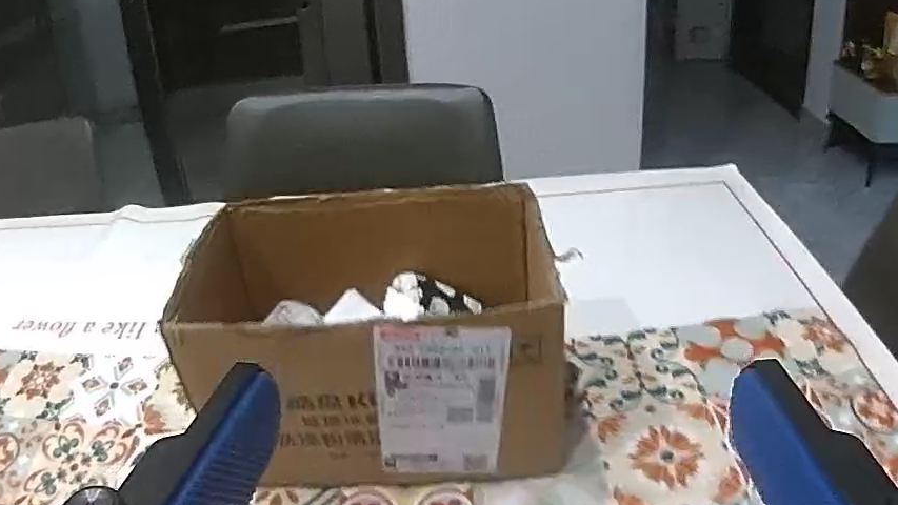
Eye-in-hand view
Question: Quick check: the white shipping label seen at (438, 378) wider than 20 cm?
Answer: No.

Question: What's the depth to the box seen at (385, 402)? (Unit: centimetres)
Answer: 35.6 cm.

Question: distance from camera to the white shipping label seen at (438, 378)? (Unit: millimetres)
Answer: 350 mm.

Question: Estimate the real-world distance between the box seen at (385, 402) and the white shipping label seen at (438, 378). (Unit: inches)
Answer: 1.4 in.

